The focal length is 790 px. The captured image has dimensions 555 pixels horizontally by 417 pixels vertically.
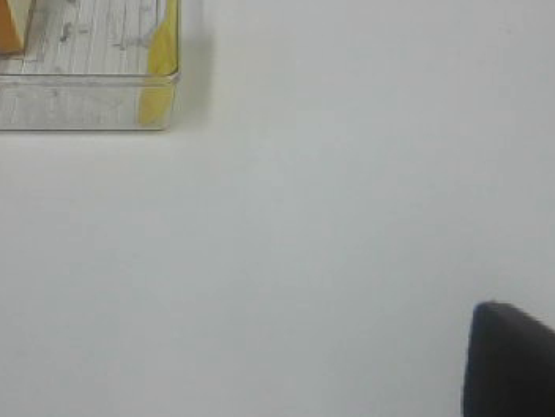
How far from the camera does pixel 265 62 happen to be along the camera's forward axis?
0.508 meters

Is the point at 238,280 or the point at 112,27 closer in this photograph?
the point at 238,280

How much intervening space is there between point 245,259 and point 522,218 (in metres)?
0.154

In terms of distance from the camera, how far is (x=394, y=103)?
49.5 centimetres

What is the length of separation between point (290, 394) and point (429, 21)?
29.3 cm

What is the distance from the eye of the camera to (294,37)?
0.526m

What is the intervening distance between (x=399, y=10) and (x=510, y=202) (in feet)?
0.563

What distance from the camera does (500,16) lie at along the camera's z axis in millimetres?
557

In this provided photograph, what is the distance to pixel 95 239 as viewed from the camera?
0.411m

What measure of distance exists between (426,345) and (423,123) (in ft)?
0.491

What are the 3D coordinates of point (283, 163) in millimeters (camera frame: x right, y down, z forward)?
(3, -26, 456)

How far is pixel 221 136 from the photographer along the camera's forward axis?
465 mm

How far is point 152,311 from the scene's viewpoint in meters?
0.388

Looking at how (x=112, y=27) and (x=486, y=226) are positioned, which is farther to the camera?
(x=112, y=27)

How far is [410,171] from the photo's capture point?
462 mm

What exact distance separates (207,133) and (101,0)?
5.69 inches

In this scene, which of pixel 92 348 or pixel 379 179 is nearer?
pixel 92 348

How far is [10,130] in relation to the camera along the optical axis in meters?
0.452

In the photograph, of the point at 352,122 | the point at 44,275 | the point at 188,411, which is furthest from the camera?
the point at 352,122

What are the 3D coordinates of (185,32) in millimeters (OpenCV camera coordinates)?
(-61, -118, 520)

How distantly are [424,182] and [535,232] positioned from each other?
0.062 metres

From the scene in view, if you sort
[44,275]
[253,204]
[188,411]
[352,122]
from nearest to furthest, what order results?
1. [188,411]
2. [44,275]
3. [253,204]
4. [352,122]

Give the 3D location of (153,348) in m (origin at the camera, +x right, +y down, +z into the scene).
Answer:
(-0.059, 0.066, 0.376)
